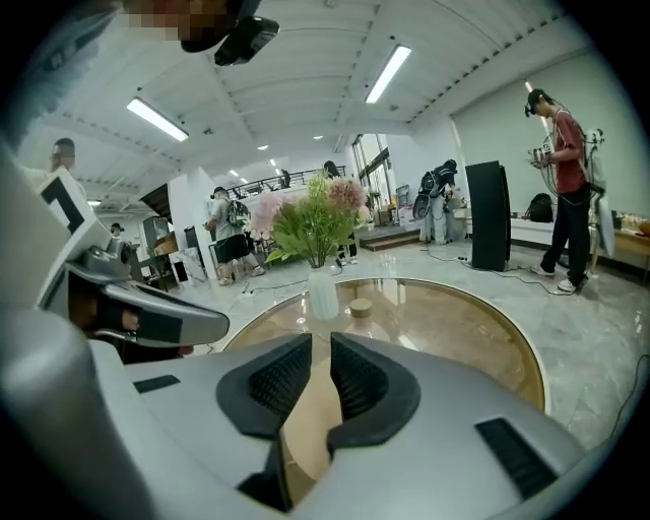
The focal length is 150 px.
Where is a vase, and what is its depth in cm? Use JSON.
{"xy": [322, 294], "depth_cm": 32.2}
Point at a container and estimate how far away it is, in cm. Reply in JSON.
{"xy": [360, 308], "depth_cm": 18.4}
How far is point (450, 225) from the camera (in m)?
2.280
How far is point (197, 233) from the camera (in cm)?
280.9
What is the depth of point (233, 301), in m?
1.690
